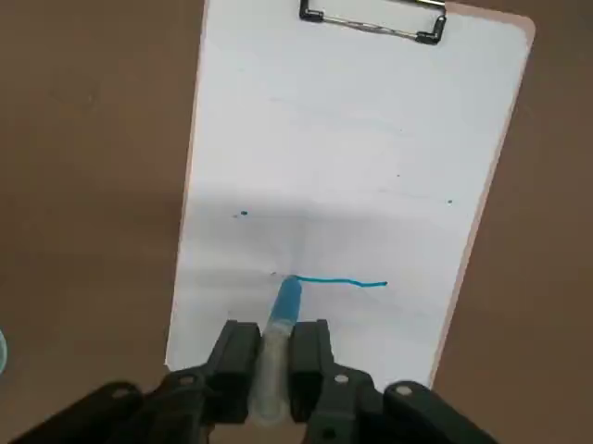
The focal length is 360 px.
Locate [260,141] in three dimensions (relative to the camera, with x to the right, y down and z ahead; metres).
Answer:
(-0.027, -0.060, 0.255)

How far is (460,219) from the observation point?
0.271 meters

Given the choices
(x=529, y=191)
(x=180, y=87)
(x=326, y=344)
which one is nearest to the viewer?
(x=326, y=344)

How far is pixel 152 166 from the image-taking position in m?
0.260

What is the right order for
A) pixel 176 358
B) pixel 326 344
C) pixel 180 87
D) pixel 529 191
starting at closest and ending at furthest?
pixel 326 344, pixel 180 87, pixel 529 191, pixel 176 358

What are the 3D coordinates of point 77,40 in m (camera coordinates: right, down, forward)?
(-0.150, -0.126, 0.240)

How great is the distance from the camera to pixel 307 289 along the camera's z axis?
11.07 inches

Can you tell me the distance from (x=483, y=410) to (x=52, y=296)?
373mm

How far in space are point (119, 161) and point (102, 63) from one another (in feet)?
0.219

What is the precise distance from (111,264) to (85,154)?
0.084 m

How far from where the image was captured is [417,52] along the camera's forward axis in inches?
9.57

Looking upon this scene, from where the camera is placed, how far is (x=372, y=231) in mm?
272

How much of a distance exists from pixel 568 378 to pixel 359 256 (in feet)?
0.711

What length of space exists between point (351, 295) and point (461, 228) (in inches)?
3.88

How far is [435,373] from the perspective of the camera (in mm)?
302

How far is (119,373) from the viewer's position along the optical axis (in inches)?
11.70

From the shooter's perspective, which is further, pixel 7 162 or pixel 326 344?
pixel 7 162

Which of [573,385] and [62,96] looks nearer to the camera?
[62,96]

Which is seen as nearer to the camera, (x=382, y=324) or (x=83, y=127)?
(x=83, y=127)

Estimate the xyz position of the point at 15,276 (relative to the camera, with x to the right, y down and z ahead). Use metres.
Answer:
(-0.221, 0.039, 0.277)

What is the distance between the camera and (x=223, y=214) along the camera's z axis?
0.876 ft

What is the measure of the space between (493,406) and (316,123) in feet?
0.937

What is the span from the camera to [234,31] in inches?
9.40
